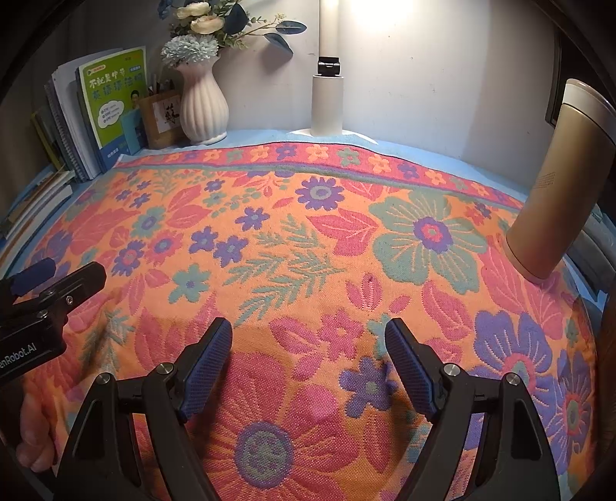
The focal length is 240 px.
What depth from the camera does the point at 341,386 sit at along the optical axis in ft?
0.369

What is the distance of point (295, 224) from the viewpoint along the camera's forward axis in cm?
20.0

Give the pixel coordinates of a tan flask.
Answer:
[554, 181]

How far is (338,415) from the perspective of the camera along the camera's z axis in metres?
0.101

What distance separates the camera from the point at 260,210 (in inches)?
8.45

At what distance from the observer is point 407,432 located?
9.1 cm

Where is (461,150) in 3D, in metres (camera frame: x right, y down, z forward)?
(0.292, -0.200, 0.343)

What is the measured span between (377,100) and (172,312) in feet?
1.377

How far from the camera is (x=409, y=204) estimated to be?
221 mm

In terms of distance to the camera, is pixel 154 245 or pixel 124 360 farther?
pixel 154 245

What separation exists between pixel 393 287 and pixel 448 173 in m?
0.241

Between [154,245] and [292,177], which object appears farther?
[292,177]

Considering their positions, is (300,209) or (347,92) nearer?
(300,209)

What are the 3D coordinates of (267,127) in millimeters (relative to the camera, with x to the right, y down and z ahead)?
(-76, -258, 418)

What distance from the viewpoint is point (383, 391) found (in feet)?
0.358

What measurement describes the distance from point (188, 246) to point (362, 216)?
15.6 centimetres

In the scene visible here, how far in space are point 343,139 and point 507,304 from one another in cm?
25.6

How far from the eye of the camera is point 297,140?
28.0cm
